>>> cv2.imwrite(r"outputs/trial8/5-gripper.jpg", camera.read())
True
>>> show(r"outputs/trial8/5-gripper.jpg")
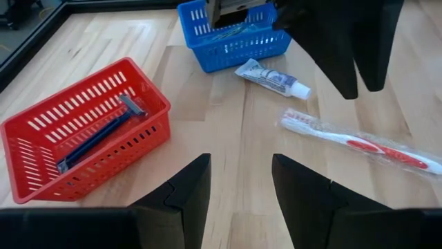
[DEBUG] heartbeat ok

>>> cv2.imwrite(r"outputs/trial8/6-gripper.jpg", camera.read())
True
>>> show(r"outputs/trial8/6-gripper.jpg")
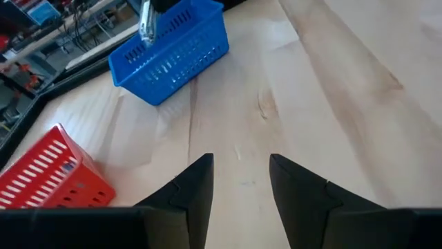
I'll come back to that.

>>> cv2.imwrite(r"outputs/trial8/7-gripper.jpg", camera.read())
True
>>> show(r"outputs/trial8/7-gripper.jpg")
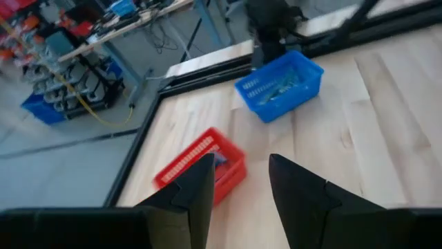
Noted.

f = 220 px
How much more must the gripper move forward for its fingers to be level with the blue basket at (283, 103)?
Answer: 31.7 centimetres
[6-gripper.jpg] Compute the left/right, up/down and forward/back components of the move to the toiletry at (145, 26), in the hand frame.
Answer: Left: 9.5 centimetres, up: 7.4 centimetres and forward: 17.1 centimetres
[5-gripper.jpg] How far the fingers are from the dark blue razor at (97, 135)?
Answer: 22.8 centimetres
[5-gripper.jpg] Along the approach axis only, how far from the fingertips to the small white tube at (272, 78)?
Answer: 18.7 centimetres
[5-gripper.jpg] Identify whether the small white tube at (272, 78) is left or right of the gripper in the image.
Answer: Right
